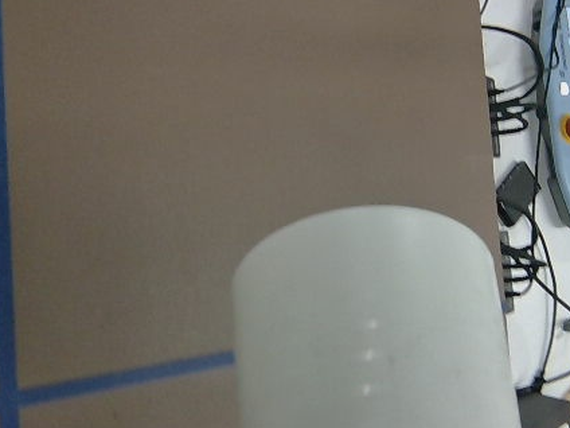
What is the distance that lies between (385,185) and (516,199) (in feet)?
0.881

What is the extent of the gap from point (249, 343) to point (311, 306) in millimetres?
22

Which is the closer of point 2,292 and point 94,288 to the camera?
point 2,292

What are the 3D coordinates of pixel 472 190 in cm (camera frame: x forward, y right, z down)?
(53.6, 16.5, -2.1)

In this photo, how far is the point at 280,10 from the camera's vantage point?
0.450m

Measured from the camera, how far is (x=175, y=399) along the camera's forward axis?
0.402m

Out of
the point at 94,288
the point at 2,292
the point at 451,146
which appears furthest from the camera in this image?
the point at 451,146

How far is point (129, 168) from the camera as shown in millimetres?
393

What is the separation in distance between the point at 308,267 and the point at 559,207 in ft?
2.250

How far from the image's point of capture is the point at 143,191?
0.397 metres

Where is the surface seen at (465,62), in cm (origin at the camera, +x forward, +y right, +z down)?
(53.9, 16.1, -13.5)

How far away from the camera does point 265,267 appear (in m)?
0.142

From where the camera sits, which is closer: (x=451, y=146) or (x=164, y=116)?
(x=164, y=116)

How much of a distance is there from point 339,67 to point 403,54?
0.068m

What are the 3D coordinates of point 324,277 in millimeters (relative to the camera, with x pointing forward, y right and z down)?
(128, 8, 13)

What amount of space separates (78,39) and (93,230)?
0.379ft

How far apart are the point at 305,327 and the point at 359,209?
2.7 cm

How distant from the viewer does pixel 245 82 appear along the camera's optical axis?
0.434 metres

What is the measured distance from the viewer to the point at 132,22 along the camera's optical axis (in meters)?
0.397

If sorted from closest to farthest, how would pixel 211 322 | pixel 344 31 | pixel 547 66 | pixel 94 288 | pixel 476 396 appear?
pixel 476 396 → pixel 94 288 → pixel 211 322 → pixel 344 31 → pixel 547 66

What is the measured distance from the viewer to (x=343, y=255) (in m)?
0.127

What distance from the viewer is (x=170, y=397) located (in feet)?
1.314

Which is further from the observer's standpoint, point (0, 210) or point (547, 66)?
point (547, 66)
